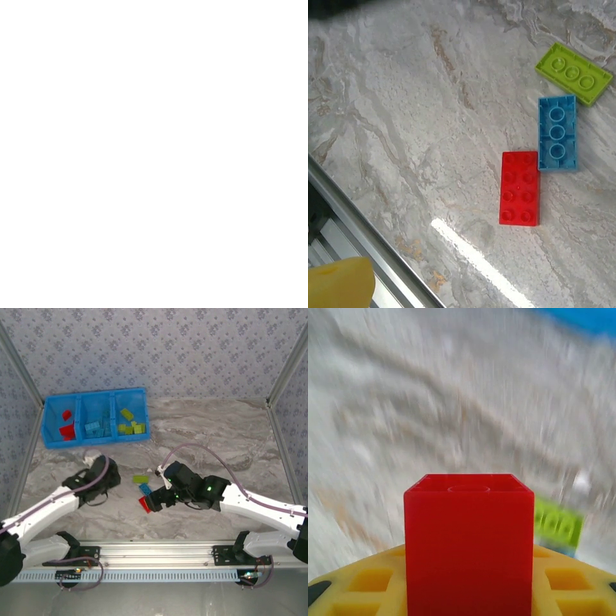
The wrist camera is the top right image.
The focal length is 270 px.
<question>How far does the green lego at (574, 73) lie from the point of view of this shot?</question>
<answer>24.3 cm.</answer>
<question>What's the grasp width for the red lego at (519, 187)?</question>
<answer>3.3 cm.</answer>
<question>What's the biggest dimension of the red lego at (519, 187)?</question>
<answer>6.3 cm.</answer>
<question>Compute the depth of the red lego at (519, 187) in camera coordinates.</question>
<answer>22.9 cm.</answer>
